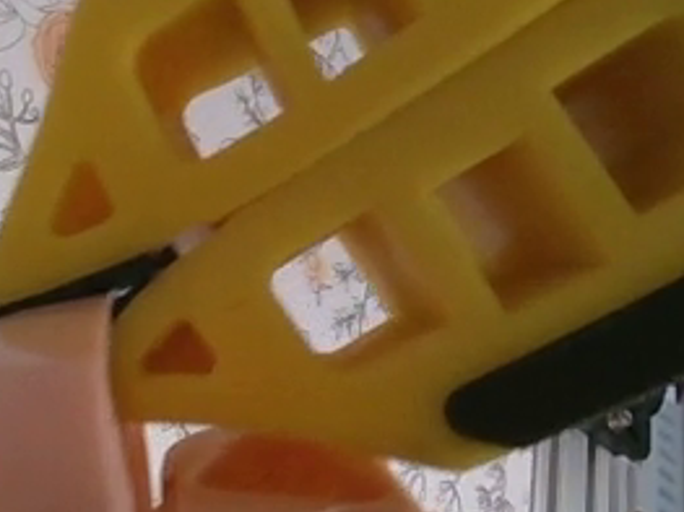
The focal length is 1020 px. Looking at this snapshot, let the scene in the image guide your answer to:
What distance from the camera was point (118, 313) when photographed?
0.259ft

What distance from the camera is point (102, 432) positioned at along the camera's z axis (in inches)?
2.68

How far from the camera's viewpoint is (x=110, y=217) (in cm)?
7.8

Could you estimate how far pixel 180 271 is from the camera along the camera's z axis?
0.08 metres

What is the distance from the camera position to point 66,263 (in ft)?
0.26

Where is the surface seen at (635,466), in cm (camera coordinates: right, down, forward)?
(14.4, 10.4, 51.3)

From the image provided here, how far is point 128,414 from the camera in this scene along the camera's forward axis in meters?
0.08

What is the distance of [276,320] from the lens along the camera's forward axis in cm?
7.6

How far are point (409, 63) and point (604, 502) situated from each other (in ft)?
1.47

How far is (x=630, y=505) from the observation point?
0.50 meters

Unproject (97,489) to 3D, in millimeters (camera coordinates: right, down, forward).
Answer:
(-17, 16, 67)

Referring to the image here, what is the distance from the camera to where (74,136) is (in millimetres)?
77

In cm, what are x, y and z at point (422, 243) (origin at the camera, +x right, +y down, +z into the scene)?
(0.5, -0.1, 7.2)

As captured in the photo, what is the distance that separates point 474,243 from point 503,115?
1.2cm
